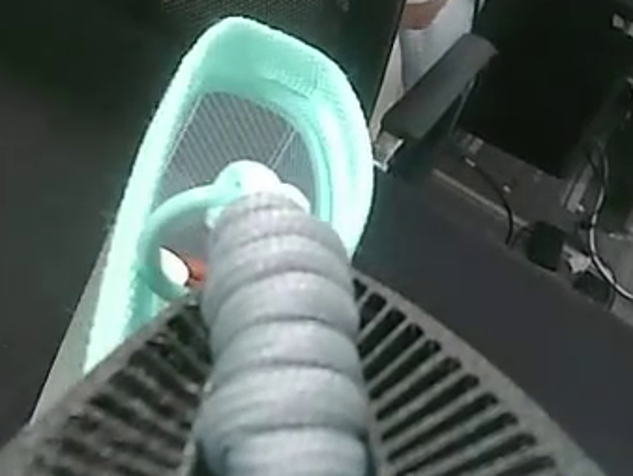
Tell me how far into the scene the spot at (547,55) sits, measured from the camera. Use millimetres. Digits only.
1622
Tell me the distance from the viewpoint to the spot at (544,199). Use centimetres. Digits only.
183
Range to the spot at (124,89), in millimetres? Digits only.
467
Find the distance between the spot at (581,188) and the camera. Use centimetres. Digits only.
188
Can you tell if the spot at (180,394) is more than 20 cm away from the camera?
No.
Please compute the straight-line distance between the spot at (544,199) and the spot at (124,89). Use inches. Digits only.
59
